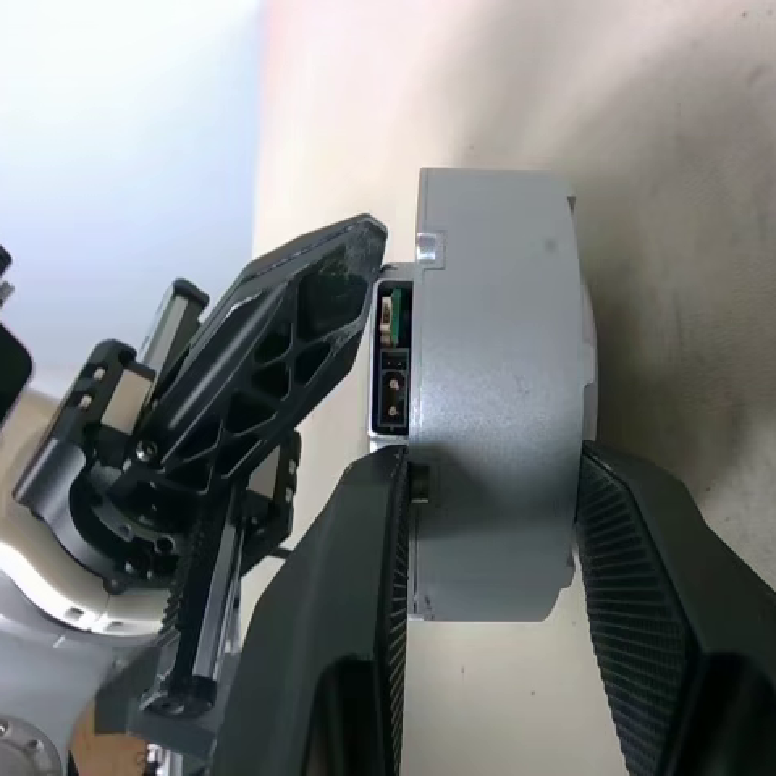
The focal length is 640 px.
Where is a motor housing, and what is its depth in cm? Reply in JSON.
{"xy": [493, 390], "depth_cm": 8.8}
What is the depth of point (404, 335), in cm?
10.3
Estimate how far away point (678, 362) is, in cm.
12.0
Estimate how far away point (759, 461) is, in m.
0.104
